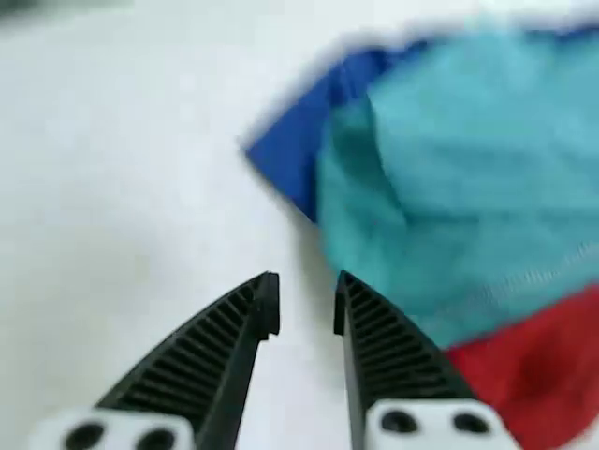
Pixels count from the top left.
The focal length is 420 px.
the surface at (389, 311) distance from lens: 10.9 centimetres
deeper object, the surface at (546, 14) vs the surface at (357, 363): the surface at (546, 14)
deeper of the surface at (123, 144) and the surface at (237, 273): the surface at (123, 144)
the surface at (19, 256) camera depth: 35.6 centimetres
